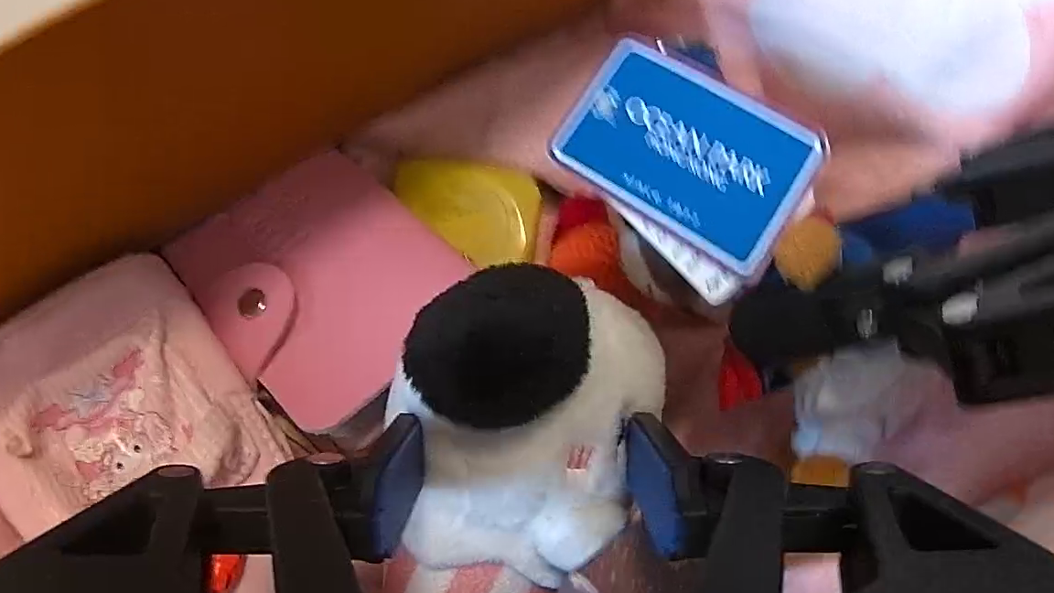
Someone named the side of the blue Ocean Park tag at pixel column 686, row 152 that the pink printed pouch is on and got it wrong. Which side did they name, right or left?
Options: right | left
right
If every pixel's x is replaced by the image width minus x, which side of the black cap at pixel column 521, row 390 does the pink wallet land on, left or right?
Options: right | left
right
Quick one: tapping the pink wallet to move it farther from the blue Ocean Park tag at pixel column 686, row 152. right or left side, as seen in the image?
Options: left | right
right
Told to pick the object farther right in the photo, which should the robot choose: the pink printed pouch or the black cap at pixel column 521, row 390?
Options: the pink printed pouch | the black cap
the black cap
